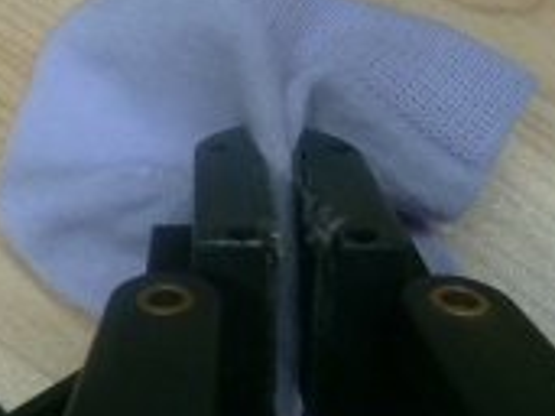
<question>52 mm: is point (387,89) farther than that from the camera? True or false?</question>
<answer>True</answer>
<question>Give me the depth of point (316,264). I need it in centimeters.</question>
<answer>7.9</answer>
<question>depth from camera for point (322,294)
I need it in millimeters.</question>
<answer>78</answer>
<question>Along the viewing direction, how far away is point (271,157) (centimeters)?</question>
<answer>9.3</answer>
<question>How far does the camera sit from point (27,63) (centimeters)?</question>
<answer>11.4</answer>
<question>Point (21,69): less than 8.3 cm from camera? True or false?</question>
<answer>False</answer>
